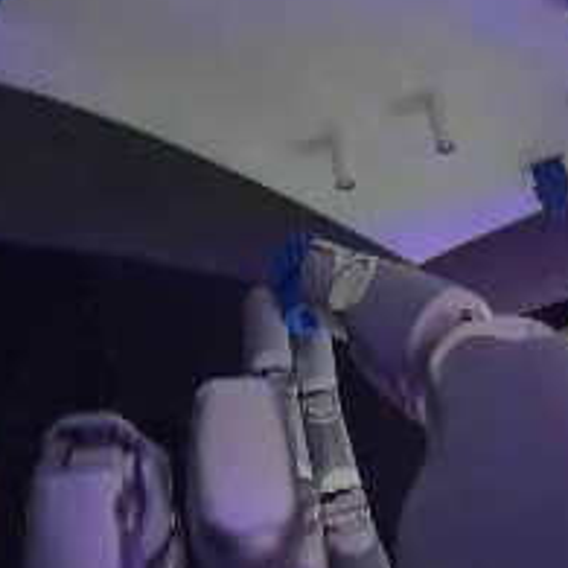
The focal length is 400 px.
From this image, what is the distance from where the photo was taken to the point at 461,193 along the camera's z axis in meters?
0.217

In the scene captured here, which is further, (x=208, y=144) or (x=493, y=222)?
(x=493, y=222)

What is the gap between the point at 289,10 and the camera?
0.111 m

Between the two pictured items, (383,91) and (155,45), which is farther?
(383,91)

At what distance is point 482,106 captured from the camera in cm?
15.2

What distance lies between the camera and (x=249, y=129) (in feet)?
0.502

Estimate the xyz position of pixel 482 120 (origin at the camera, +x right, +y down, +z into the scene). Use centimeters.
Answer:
(8.3, -6.3, 16.0)

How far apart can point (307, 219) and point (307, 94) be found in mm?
93

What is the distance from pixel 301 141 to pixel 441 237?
0.149 metres

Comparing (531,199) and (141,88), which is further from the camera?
(531,199)

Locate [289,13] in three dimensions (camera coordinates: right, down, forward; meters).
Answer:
(-0.002, -0.064, 0.112)

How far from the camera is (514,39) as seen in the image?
0.120 metres

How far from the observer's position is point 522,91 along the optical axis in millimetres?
142

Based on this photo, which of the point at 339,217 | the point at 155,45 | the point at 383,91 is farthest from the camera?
the point at 339,217

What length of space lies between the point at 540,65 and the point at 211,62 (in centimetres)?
11.9

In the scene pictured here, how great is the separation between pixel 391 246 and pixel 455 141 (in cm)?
10.4

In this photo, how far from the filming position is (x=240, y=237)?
235 millimetres

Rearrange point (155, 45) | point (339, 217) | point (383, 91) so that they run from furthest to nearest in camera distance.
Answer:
point (339, 217), point (383, 91), point (155, 45)

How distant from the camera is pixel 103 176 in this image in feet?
0.537

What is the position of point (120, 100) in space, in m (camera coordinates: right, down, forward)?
(-0.054, -0.049, 0.127)

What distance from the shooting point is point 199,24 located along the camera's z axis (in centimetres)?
11.0

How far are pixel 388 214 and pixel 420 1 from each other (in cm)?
12.8

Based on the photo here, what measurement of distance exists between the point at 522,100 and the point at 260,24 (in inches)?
4.38
